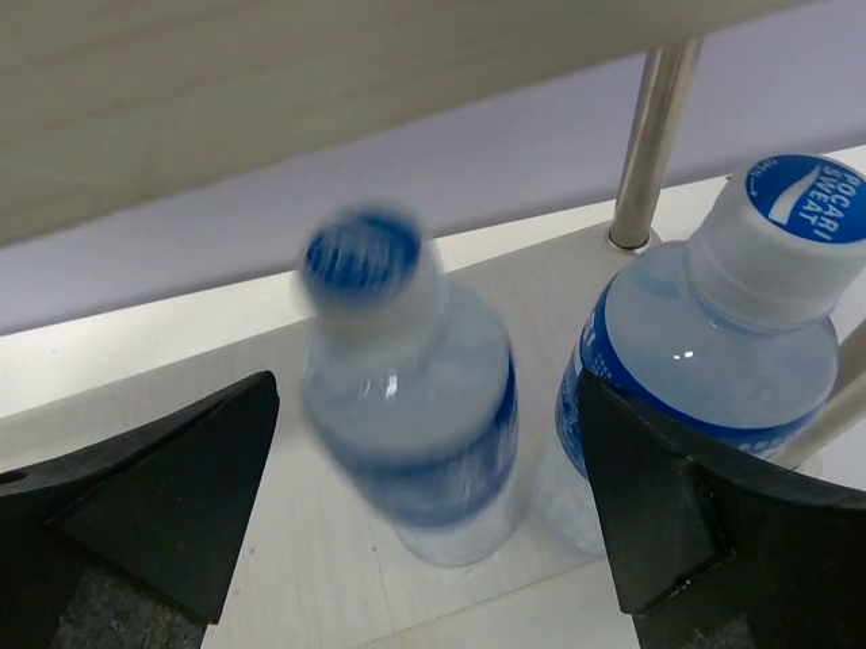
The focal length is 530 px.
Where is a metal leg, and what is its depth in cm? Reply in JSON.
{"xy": [652, 142], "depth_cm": 28.2}
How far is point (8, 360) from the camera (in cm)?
44.8
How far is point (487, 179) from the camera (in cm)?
42.4
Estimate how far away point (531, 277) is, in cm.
34.9
